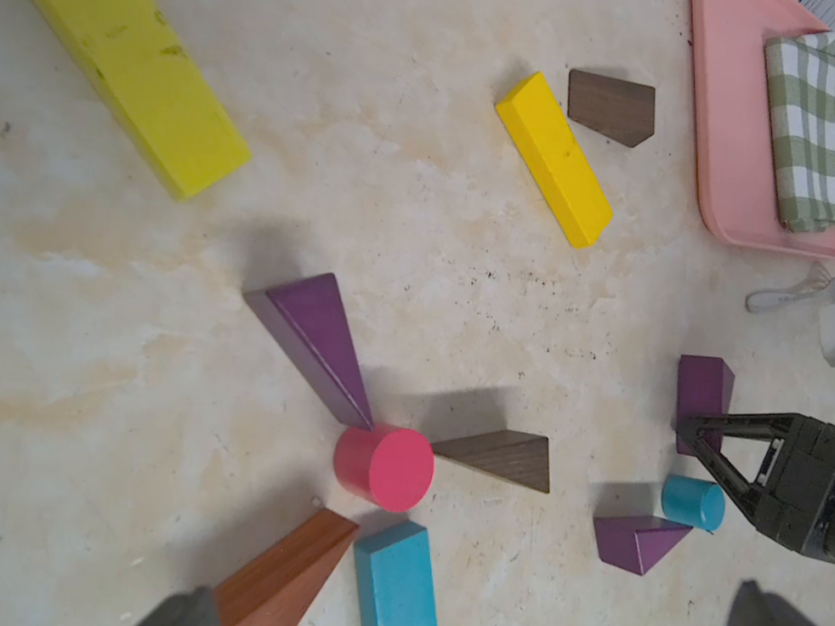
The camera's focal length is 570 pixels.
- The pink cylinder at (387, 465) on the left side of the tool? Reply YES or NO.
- YES.
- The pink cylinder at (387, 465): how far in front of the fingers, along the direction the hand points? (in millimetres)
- Approx. 103 millimetres.
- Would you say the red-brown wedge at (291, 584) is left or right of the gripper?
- The answer is left.
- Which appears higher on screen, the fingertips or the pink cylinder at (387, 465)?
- The pink cylinder at (387, 465) is higher in the frame.
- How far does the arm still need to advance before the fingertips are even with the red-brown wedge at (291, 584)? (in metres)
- Approximately 0.07 metres.
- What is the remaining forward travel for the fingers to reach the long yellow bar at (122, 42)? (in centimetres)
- 13 centimetres along the approach axis.
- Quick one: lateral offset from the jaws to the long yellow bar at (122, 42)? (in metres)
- Estimate: 0.11 metres left.
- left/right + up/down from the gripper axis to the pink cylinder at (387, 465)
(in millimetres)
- It's 27 millimetres left and 67 millimetres down.
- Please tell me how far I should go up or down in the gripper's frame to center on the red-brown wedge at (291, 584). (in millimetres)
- The gripper should go 84 millimetres down.
